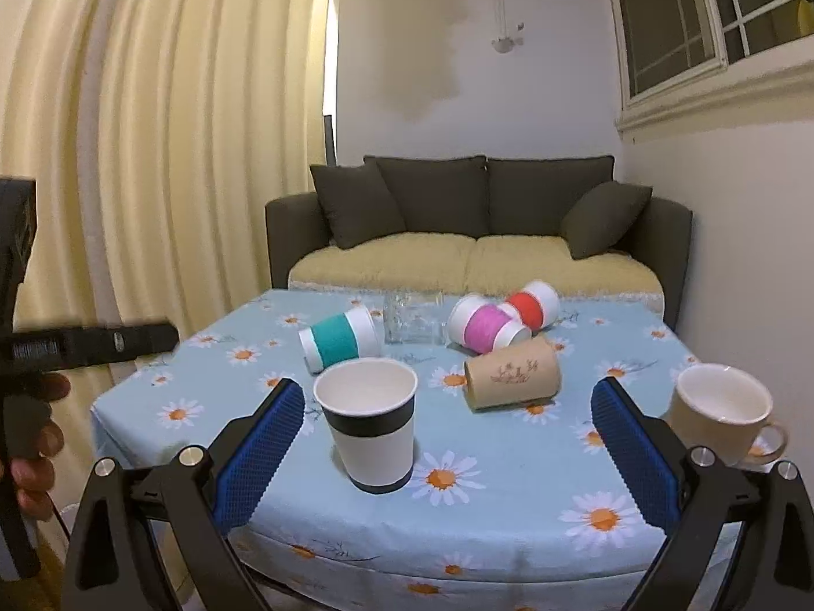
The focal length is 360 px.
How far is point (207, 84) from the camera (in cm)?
84.8
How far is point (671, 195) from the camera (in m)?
0.987
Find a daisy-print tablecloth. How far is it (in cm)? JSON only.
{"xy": [508, 514], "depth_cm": 22.1}
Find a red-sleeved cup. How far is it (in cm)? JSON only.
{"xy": [534, 304], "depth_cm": 50.1}
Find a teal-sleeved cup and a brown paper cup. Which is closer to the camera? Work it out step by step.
Teal-sleeved cup: pixel (340, 343), depth: about 41.2 cm
Brown paper cup: pixel (513, 372), depth: about 33.7 cm
Compare the depths: 33.7 < 41.2
Closer to the camera: brown paper cup
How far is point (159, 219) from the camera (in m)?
0.767
